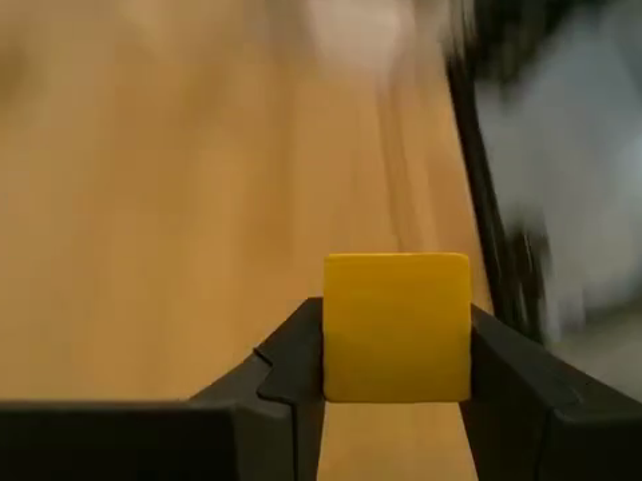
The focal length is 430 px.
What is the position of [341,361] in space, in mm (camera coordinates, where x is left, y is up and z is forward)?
(-4, -24, 86)

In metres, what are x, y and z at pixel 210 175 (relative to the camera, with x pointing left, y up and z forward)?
(0.101, 0.060, 0.411)

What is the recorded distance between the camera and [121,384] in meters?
0.322

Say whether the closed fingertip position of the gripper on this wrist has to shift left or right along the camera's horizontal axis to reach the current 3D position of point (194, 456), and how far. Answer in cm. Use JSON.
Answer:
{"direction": "left", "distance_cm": 2.9}

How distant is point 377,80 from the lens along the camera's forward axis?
1.694ft

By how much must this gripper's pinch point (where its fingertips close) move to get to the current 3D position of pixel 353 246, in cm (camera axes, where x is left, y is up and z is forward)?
(-1.3, 1.4, 30.4)

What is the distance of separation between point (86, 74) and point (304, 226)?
0.831ft

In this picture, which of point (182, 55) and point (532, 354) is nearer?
point (532, 354)

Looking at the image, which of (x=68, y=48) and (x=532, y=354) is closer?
(x=532, y=354)

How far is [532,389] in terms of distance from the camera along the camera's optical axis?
59 mm

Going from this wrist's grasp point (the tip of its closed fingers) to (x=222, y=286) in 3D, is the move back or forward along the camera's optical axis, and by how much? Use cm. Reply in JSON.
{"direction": "forward", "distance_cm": 26.1}

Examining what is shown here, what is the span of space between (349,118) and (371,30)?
0.501 ft

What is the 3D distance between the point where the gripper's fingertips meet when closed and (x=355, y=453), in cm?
26.7

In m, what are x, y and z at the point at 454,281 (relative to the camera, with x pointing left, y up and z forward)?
(-0.027, -0.008, 0.085)

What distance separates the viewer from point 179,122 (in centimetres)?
42.7

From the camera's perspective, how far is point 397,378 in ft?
0.276

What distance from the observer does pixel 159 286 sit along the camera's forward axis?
0.358 m

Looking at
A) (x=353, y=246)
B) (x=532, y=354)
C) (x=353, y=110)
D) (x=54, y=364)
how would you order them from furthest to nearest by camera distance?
(x=353, y=110) > (x=353, y=246) > (x=54, y=364) > (x=532, y=354)

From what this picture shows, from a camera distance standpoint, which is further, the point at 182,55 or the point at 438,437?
the point at 182,55

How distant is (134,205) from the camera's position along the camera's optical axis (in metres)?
0.382

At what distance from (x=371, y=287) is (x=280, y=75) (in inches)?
17.39

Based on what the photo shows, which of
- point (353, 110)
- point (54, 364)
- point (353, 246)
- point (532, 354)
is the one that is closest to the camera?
point (532, 354)

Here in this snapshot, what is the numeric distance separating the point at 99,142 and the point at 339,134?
0.228 m

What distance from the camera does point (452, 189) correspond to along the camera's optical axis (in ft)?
1.546

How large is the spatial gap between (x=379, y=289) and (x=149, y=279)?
12.20 inches

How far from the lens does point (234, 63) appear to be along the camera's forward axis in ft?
1.551

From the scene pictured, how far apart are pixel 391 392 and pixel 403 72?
0.515 meters
